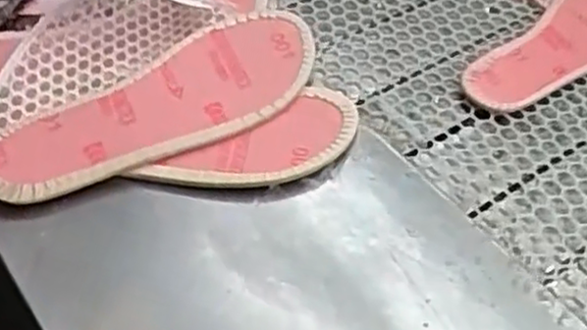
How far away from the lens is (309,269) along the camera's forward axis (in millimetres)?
436

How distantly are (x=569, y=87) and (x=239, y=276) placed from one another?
318mm

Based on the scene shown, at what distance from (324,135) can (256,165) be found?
5.1 centimetres

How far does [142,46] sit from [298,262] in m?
0.21

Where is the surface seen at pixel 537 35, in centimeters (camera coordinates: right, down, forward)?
(21.0, -11.1, 60.4)

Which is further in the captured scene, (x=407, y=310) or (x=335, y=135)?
(x=335, y=135)

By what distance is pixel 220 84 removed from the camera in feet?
1.65

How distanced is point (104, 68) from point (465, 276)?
29.0cm

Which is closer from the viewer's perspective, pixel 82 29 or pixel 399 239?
pixel 399 239

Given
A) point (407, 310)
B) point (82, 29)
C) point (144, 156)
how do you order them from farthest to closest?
point (82, 29) > point (144, 156) > point (407, 310)

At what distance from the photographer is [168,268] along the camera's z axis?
0.43 meters

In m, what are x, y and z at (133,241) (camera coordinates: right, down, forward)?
(-0.098, 0.047, 0.445)

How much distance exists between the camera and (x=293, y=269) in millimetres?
436

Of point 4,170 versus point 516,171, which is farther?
point 516,171

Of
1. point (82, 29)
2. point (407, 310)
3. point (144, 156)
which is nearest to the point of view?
point (407, 310)

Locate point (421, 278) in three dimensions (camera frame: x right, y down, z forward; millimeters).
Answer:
(78, 69, 429)

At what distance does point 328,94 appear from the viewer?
0.52 meters

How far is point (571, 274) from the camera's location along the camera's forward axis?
46.4 centimetres

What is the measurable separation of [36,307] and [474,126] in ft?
1.09

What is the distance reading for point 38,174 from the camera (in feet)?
1.50

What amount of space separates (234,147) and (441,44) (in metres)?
0.23

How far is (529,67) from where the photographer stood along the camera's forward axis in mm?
569

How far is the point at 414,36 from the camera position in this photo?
616mm
